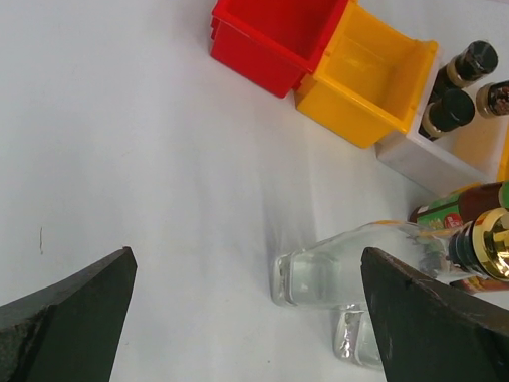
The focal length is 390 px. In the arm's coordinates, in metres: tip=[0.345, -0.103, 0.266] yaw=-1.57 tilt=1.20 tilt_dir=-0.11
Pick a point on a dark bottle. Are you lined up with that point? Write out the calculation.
Dark bottle: at (452, 112)
Where the gripper would land if lowered vertically: (177, 304)
Error right in the image ~ 0.266 m
Error up in the image ~ 0.193 m
Image right, in the arm's axes = (cos(yaw), sin(yaw)) = (cos(-1.57), sin(-1.57)) = (0.001, -1.000)
Image up, in the arm's axes = (-sin(yaw), cos(yaw)) = (1.000, 0.001)
Move = error right * image right + error up * image up = 0.266 * (0.001, -1.000) + 0.193 * (1.000, 0.001) = (0.193, -0.266) m
Target = tip + move = (0.345, -0.103) + (0.193, -0.266) = (0.538, -0.369) m
Distance to move = sqrt(0.193**2 + (-0.266)**2) = 0.329 m
Lined up (within 0.02 m)? 0.329 >= 0.02, so no
